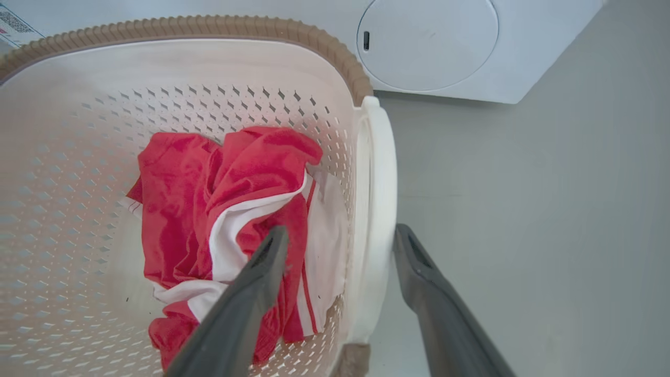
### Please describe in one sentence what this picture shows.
A dark two-fingered gripper is positioned over the rim of a white perforated laundry basket holding red and white fabric, with a white appliance behind it on a grey floor.

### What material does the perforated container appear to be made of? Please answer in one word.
Plastic

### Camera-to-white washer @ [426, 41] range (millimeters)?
186 mm

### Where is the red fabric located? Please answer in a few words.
In the white basket

